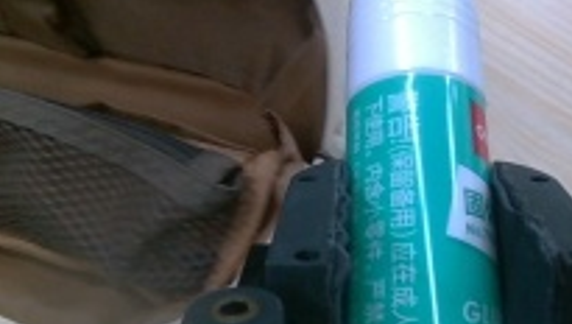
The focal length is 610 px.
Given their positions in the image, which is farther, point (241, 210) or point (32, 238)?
point (32, 238)

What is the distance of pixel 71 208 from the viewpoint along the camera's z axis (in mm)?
198

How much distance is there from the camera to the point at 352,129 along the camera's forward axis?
0.108m

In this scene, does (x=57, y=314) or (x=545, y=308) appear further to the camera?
(x=57, y=314)

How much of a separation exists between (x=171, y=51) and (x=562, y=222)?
0.639 feet

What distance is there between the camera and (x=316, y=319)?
75 mm

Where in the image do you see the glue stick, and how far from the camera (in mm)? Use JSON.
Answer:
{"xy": [425, 247], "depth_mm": 85}

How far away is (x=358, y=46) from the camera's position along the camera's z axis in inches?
4.69

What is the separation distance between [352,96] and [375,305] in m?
0.044

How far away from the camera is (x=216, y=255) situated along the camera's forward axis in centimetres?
18.5

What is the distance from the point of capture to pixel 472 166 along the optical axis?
93 mm

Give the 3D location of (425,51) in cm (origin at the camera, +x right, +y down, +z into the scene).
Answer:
(2.5, -2.0, 10.6)

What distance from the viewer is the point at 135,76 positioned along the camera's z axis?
26.4 centimetres

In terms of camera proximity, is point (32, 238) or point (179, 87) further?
point (179, 87)

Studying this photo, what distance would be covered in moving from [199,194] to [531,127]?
13.3 centimetres

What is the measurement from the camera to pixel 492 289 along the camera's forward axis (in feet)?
0.281

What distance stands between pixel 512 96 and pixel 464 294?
0.579 ft

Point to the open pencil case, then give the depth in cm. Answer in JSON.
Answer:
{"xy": [37, 104], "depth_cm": 20.4}

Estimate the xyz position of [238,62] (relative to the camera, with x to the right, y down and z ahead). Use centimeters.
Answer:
(-1.7, -3.7, 23.5)
